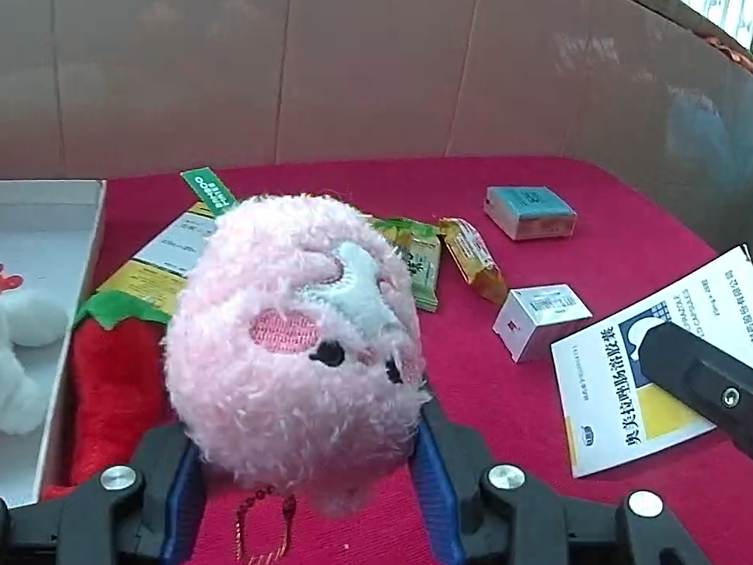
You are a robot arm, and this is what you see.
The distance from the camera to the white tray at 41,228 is 31.9 cm.
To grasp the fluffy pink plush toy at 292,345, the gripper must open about 5.4 cm.
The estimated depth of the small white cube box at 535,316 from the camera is 25.6 cm.
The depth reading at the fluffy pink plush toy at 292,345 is 8.7 cm.
